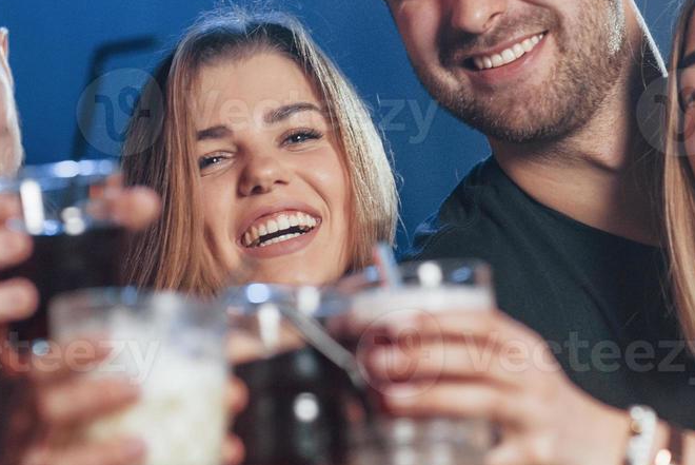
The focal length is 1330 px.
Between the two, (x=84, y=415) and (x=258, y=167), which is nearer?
(x=84, y=415)

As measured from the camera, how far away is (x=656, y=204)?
259 centimetres

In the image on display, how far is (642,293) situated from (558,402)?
1.35 meters

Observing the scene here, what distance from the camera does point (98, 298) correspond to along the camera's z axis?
1.21m

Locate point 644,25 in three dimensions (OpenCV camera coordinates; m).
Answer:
(0.63, -0.43, 2.75)

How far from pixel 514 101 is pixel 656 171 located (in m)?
0.31

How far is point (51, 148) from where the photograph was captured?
2.97 m

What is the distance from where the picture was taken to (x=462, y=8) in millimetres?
2598

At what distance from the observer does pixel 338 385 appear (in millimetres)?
1279

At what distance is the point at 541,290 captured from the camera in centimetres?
259

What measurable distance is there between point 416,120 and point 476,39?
28 cm

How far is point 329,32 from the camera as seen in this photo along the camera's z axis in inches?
112

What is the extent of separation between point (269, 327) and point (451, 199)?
1.49 m

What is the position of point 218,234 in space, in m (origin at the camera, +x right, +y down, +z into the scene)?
(-0.24, 0.00, 2.57)

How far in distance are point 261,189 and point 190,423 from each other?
4.39 ft

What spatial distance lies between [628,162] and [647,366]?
413 millimetres

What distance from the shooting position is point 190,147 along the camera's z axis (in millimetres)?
2596

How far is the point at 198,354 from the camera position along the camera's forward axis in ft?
3.95

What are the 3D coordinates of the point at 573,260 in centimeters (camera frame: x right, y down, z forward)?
(44, 6, 261)

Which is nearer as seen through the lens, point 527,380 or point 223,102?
point 527,380
